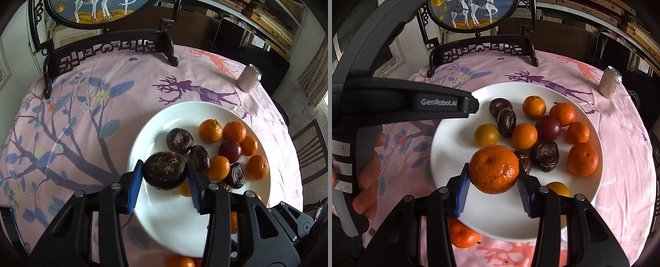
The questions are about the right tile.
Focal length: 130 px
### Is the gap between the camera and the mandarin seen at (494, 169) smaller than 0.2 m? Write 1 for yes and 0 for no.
1

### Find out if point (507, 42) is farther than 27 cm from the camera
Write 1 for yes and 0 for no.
1

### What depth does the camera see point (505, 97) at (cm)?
23.4 cm

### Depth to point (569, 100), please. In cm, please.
19.7 cm

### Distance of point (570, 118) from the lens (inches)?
6.6 in

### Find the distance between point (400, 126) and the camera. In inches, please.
9.7 in

